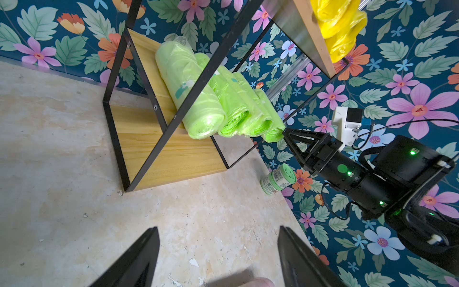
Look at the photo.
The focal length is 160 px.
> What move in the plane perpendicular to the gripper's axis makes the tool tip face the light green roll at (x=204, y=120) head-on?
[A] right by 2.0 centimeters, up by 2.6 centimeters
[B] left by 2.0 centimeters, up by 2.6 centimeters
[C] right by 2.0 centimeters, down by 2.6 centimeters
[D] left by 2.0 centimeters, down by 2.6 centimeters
[B]
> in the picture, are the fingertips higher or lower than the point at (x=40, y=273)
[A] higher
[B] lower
[A]
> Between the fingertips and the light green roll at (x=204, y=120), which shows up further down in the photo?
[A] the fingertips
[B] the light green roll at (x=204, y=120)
[A]
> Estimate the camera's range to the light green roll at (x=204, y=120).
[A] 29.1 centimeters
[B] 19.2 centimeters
[B]
